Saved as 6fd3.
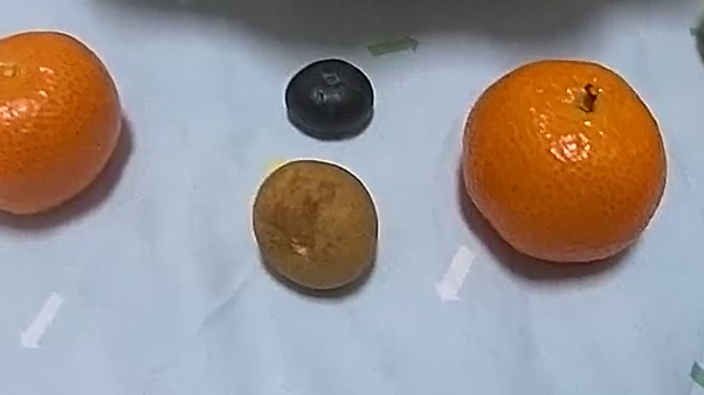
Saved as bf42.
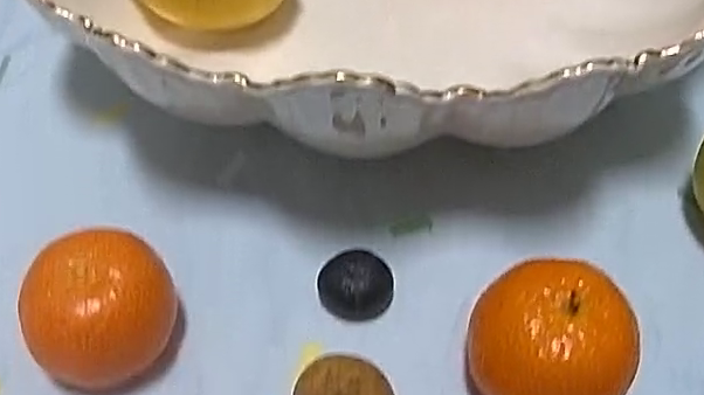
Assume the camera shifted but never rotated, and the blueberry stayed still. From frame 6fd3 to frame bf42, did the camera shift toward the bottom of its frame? no
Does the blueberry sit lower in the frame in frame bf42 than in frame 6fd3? yes
